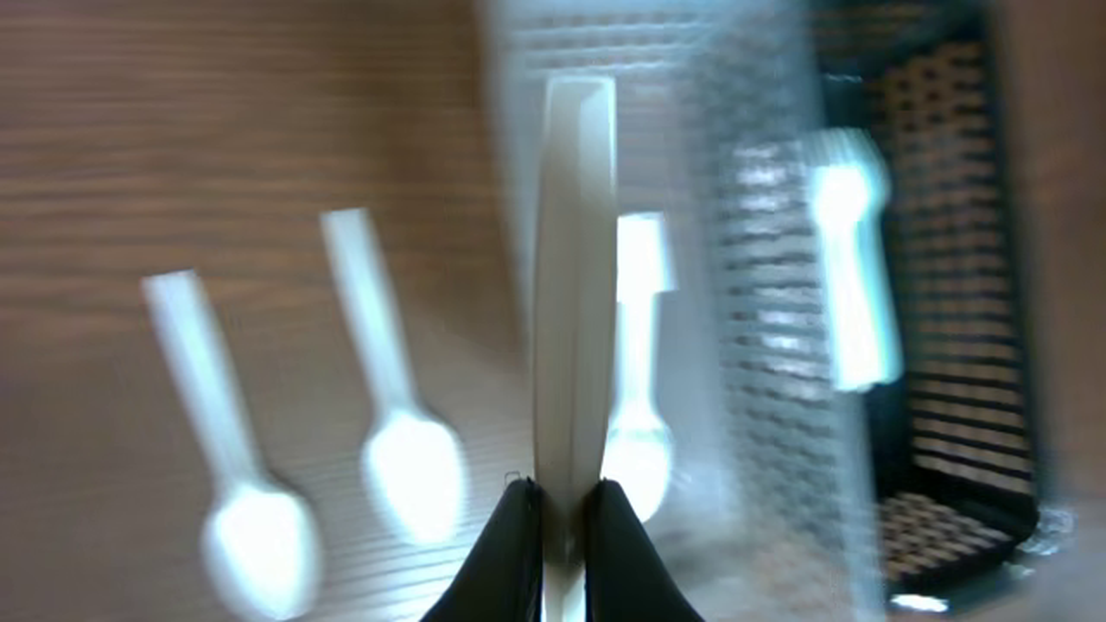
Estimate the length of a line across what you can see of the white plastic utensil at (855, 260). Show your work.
Physical size ~ 15.8 cm
Endpoints: (843, 129), (867, 385)
Apparent size = sqrt((867 - 843)**2 + (385 - 129)**2) = 257 px
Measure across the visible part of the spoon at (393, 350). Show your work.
Physical size ~ 15.7 cm
Endpoints: (376, 241), (425, 543)
Apparent size = sqrt((425 - 376)**2 + (543 - 241)**2) = 306 px
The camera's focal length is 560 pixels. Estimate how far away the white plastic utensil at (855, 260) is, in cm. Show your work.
Distance from the camera = focal length * physical size / apparent size = 560 * 15.8 / 257 = 34.4 cm
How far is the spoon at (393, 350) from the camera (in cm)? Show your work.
Distance from the camera = focal length * physical size / apparent size = 560 * 15.7 / 306 = 28.7 cm
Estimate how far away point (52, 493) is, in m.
0.247
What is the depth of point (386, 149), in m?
0.284
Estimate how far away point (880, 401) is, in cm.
35.1
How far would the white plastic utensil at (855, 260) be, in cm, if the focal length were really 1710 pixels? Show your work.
Distance from the camera = focal length * physical size / apparent size = 1710 * 15.8 / 257 = 105.1 cm
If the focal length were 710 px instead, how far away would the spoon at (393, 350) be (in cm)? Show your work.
Distance from the camera = focal length * physical size / apparent size = 710 * 15.7 / 306 = 36.4 cm
